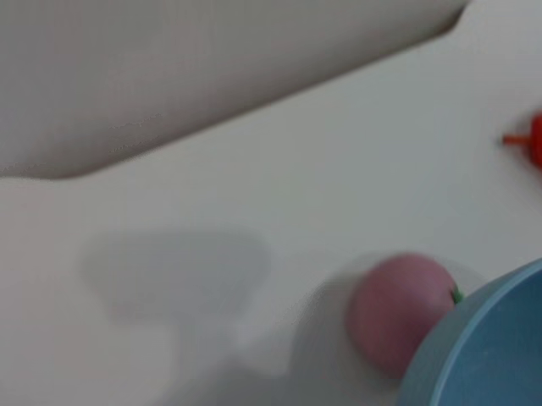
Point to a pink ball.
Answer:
(398, 309)

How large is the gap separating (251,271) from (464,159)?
0.171 metres

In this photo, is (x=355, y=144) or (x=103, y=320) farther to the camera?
(x=355, y=144)

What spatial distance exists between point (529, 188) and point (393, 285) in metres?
0.158

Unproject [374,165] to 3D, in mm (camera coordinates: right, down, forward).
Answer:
(73, -27, 346)

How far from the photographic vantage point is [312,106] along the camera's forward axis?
36.7cm

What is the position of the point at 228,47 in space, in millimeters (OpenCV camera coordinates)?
(-24, -102, 335)

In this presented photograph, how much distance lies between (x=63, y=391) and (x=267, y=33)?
0.805 feet

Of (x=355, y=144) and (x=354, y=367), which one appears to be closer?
(x=354, y=367)

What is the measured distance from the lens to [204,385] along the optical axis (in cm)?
26.6

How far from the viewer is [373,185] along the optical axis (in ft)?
1.109

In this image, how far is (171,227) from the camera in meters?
0.308

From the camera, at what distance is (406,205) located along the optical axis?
1.092ft

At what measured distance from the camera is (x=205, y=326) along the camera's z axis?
0.921 feet

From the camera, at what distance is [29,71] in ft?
0.884

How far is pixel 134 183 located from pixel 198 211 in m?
0.045

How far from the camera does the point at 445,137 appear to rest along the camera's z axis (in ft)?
1.196
